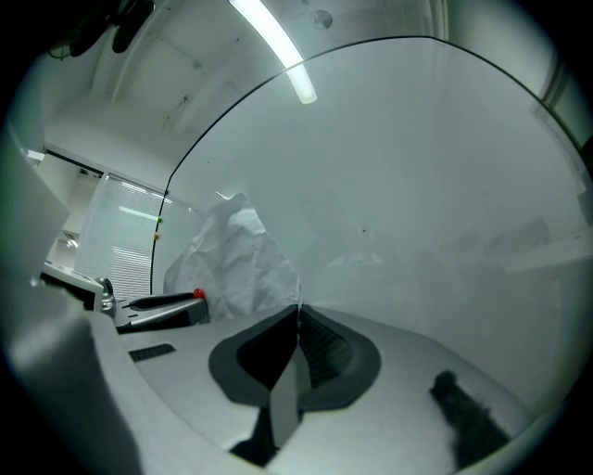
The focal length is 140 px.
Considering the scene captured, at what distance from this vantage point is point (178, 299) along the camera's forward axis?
5.89 inches

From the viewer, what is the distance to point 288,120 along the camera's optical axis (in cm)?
17.0

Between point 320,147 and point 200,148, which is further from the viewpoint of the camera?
point 200,148

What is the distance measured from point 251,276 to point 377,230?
0.12m

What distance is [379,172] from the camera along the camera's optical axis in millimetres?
99

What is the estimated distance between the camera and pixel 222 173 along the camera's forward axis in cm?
21.6

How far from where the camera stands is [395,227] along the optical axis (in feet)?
0.28

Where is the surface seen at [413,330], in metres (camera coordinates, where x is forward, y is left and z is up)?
(0.065, -0.075, -0.061)

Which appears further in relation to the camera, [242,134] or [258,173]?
[242,134]

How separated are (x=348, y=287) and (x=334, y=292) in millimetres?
11

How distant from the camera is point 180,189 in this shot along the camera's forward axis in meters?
0.34

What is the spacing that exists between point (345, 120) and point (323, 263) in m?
0.15

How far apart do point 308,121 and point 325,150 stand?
2.63 inches

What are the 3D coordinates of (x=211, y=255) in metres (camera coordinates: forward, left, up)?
(0.170, 0.117, -0.026)

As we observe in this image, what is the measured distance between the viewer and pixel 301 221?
0.12 meters

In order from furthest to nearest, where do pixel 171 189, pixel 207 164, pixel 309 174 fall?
pixel 171 189 > pixel 207 164 > pixel 309 174

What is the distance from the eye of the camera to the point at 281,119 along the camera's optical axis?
18.0cm

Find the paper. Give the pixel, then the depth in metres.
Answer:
(236, 261), 0.142 metres
